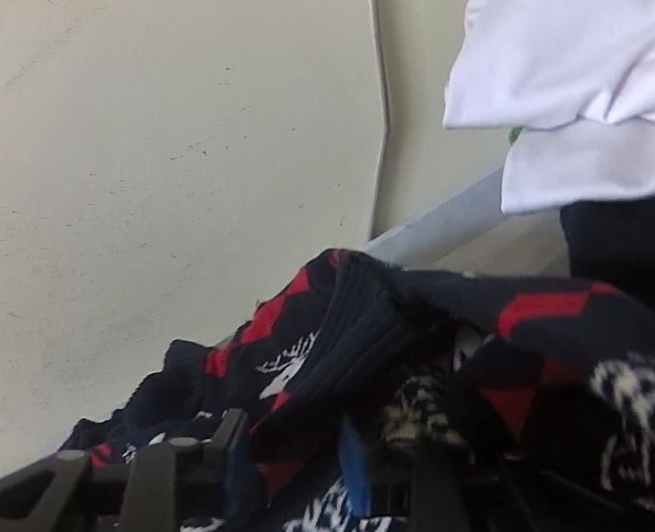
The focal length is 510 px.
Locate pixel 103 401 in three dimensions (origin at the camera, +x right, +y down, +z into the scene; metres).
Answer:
(-0.159, 0.093, 0.331)

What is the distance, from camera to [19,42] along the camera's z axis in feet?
0.814

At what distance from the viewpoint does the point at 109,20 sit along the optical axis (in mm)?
250

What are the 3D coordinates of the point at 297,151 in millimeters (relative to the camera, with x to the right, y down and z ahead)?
(-16, -64, 281)

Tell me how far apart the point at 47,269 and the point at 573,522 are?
321 millimetres

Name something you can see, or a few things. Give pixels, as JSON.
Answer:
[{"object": "thin cable", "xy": [381, 65]}, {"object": "sweater", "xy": [512, 354]}]

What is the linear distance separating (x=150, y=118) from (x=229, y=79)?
0.163 feet

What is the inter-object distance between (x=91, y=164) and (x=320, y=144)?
0.135 metres

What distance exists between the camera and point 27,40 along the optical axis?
24.9 centimetres

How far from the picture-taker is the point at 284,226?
29.5 centimetres

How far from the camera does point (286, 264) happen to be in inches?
11.90

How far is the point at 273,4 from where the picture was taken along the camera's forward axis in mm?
254

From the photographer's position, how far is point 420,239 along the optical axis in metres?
0.297

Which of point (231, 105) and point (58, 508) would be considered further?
point (231, 105)

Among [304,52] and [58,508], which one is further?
[304,52]

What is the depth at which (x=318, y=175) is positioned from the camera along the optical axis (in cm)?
28.6

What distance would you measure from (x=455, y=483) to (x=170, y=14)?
27.0 cm
